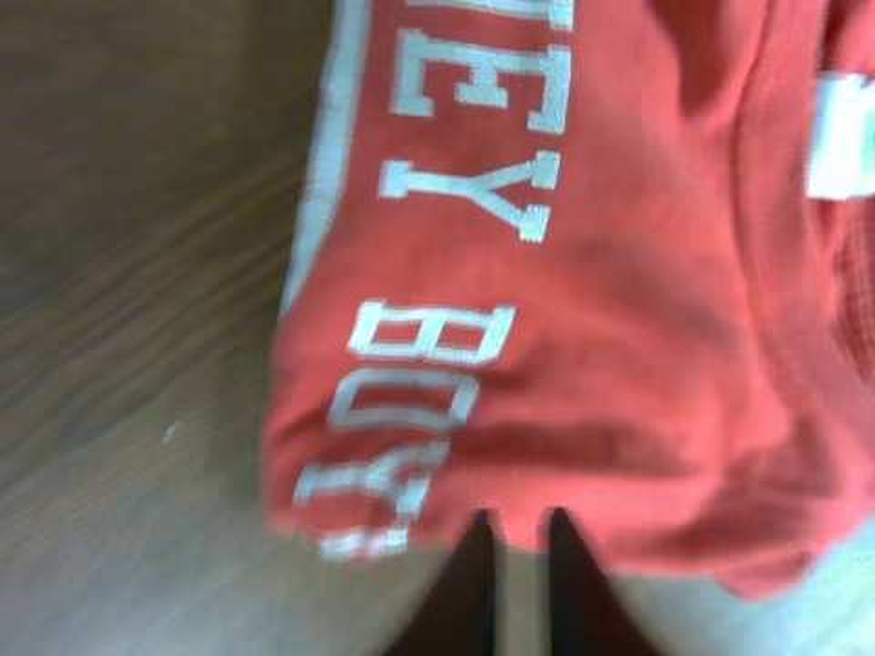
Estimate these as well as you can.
Query: which way from the small white label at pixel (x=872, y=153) is the gripper in the image, left or right?
[A] left
[B] right
Result: A
Query: Relative to the small white label at pixel (x=872, y=153), where is the T-shirt at pixel (x=600, y=328) along the camera's left/right, up/down and forward/back axes?
[A] 3 inches left, 2 inches up and 1 inch back
[B] 3 inches right, 2 inches up and 1 inch back
[C] 3 inches left, 2 inches down and 1 inch back
[D] 3 inches right, 2 inches down and 1 inch back
Result: C
